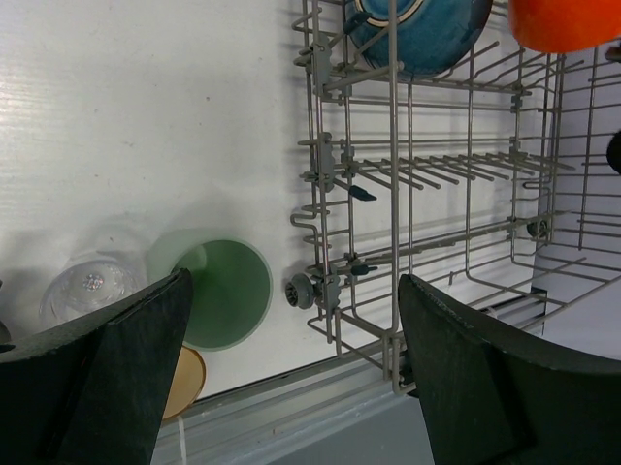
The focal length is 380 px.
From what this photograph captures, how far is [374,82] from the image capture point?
414mm

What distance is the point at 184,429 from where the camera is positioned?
36.2 cm

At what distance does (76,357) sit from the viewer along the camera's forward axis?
0.077 metres

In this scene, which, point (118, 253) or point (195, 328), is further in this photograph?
point (118, 253)

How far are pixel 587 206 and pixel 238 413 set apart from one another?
0.624 m

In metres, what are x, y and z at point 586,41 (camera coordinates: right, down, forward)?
(0.214, -0.150, 0.291)

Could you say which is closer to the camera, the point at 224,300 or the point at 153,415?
the point at 153,415

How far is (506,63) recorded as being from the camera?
1.726ft

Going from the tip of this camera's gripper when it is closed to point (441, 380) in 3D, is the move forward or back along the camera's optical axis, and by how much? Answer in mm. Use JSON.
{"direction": "back", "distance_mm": 47}

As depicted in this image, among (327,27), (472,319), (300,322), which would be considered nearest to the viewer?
(472,319)

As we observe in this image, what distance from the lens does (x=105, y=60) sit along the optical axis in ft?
0.920

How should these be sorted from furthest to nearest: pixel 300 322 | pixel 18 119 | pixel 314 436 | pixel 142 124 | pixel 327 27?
pixel 314 436 → pixel 300 322 → pixel 327 27 → pixel 142 124 → pixel 18 119

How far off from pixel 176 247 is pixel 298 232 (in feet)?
0.410

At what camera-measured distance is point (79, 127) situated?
278 millimetres

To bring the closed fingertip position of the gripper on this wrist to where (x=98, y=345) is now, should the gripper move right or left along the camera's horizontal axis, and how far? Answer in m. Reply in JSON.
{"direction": "left", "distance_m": 0.042}

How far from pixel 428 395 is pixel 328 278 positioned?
0.238 metres

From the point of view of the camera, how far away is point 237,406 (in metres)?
0.390

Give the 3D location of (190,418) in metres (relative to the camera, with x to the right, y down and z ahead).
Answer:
(-0.114, 0.177, 0.364)

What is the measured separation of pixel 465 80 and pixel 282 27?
25.6 cm

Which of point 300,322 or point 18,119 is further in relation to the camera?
point 300,322

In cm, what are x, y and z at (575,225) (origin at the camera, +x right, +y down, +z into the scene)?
(45.6, -1.7, 64.2)

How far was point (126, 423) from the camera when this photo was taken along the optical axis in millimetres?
98

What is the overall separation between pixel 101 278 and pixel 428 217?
38.4 cm

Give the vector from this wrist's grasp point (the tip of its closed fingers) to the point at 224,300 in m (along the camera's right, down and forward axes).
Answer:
(-0.061, 0.035, 0.152)

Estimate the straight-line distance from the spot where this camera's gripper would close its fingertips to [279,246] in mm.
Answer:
241

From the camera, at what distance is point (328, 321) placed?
1.148 ft

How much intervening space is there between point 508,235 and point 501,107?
0.208 m
